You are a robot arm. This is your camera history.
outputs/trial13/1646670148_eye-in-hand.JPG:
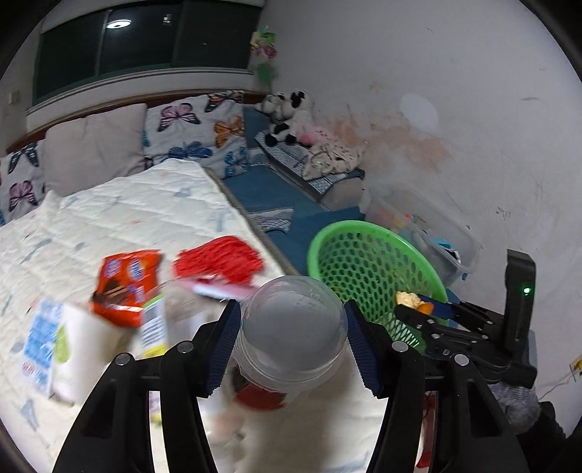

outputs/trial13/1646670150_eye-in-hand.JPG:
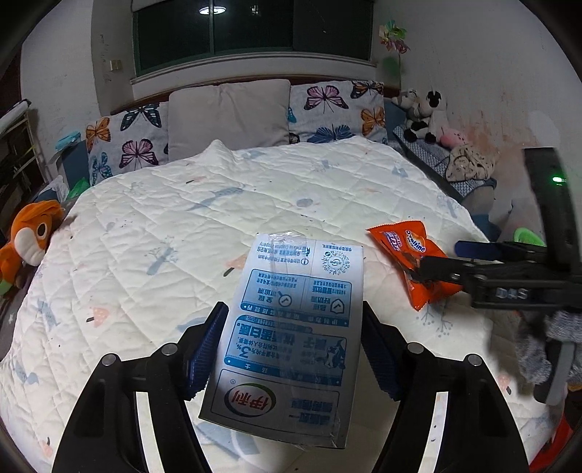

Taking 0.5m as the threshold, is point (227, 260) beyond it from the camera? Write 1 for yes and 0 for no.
0
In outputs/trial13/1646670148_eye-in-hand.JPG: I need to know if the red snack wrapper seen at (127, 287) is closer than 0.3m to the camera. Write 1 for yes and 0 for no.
1
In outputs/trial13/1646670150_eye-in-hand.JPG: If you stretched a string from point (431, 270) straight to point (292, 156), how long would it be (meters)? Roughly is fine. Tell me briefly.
A string stretched from point (431, 270) to point (292, 156) would measure 0.33m.
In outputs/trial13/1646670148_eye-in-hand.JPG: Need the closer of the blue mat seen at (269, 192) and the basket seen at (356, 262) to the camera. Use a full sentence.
Comparing how far the blue mat seen at (269, 192) and the basket seen at (356, 262) are from the camera, the nearer is the basket.
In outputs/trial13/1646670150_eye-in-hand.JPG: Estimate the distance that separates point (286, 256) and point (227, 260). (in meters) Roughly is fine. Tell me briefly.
The 3D distance between point (286, 256) and point (227, 260) comes to 0.13m.
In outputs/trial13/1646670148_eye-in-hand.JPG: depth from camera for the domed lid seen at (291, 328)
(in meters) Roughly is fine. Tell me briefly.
The depth of the domed lid seen at (291, 328) is 0.11m.
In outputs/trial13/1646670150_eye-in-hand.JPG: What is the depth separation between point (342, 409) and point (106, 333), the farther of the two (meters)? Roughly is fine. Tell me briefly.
With point (342, 409) set to zero depth, point (106, 333) sits at 0.09m.
